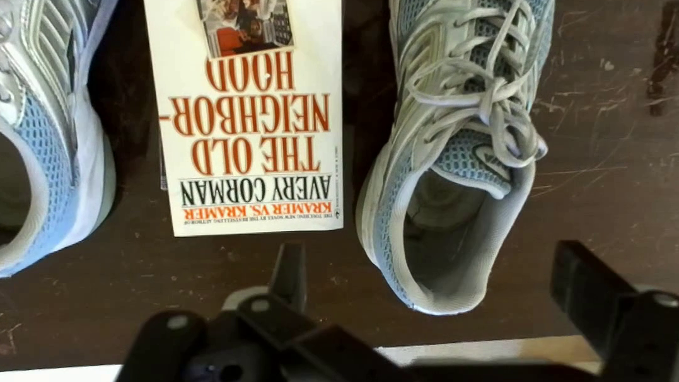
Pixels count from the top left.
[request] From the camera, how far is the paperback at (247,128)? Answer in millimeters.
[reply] 272 mm.
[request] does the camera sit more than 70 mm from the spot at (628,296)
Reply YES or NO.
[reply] YES.
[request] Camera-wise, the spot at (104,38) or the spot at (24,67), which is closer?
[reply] The spot at (24,67).
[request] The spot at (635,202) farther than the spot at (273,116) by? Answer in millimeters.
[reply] 87 mm.
